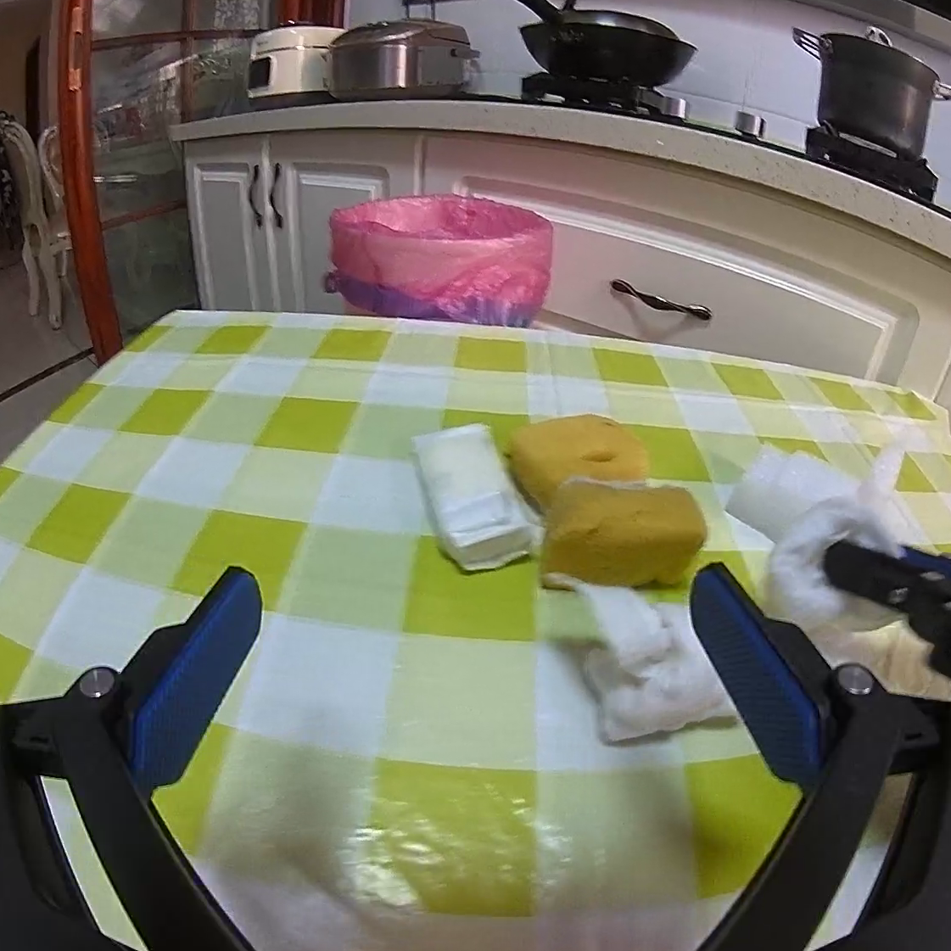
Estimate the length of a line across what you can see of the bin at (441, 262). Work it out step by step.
Actual size ≈ 23.0 cm
Opposite edges: (330, 247), (553, 266)
Apparent size = sqrt((553 - 330)^2 + (266 - 247)^2) = 224 px
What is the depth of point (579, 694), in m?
0.184
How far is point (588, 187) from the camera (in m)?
0.575
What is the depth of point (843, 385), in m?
0.429
